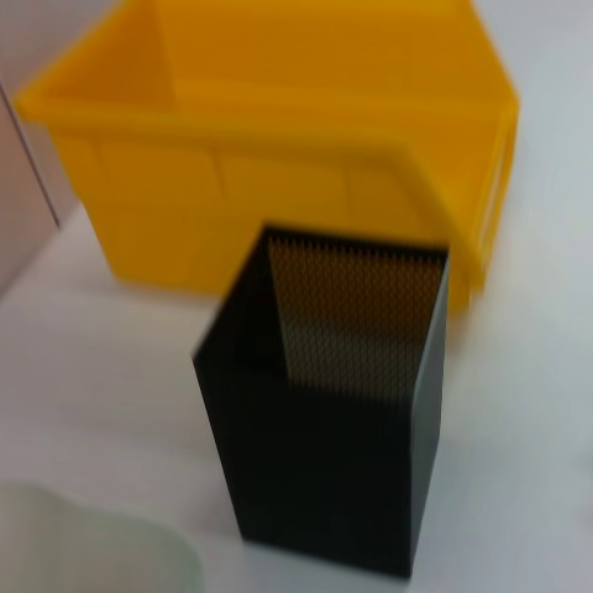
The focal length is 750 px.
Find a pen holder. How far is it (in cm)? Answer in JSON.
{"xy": [334, 433], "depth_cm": 24.3}
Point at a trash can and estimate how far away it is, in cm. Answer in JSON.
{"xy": [248, 162], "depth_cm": 33.5}
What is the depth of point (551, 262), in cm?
40.3
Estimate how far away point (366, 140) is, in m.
0.31
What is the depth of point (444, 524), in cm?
30.2
